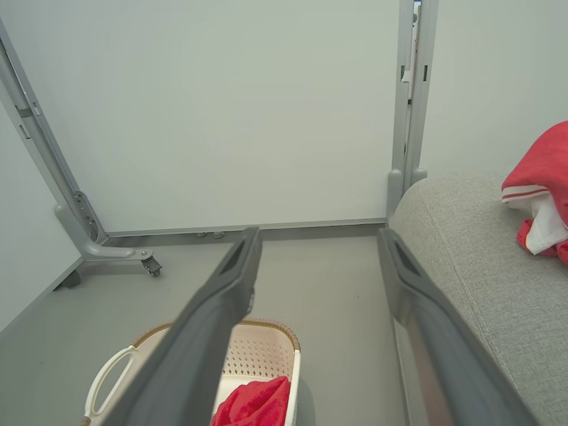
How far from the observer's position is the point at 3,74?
722 mm

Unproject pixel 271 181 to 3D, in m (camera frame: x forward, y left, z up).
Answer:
(0.852, 0.033, 0.089)

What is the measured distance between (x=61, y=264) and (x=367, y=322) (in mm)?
822

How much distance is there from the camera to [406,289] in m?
0.078

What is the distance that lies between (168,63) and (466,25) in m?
0.700

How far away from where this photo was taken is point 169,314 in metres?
0.761

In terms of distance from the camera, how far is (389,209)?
835mm

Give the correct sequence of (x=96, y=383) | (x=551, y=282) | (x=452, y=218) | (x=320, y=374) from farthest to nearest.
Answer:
(x=320, y=374) → (x=96, y=383) → (x=452, y=218) → (x=551, y=282)

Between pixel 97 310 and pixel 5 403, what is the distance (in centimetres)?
25.4

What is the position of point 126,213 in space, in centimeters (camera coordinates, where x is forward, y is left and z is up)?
(96.7, 50.1, -0.4)

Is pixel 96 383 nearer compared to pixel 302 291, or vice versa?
pixel 96 383

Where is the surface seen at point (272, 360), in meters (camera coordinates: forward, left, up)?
(0.532, 0.020, -0.269)

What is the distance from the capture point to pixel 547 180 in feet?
0.804

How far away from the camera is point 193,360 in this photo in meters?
0.065

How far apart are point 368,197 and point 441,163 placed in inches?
8.65

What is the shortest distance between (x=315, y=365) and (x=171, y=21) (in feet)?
2.699

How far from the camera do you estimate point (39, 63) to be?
0.758 meters

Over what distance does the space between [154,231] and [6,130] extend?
44.5cm

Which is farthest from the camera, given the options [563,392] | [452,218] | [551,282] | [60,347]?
[60,347]

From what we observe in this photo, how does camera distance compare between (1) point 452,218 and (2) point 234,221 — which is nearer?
(1) point 452,218

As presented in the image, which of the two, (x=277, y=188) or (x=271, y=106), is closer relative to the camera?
(x=271, y=106)

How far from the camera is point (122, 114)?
0.804 m

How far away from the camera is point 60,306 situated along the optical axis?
0.854 metres
